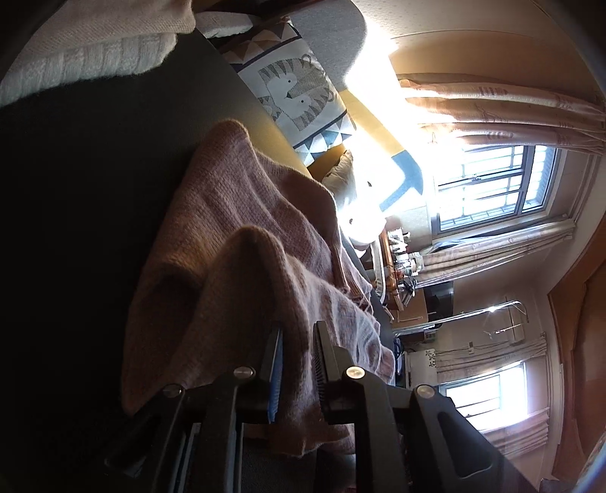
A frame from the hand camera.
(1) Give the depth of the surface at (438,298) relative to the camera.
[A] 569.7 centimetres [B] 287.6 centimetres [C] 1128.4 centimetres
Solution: B
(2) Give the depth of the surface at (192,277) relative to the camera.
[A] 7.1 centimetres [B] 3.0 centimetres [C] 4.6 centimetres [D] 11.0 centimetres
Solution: D
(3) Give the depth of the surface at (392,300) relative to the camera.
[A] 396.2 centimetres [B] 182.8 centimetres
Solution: B
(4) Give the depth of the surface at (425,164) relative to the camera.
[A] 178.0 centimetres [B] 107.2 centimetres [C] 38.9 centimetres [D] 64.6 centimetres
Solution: B
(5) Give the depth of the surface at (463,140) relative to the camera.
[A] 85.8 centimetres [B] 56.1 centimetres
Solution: A
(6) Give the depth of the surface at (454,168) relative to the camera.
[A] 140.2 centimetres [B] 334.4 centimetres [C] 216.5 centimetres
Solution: A
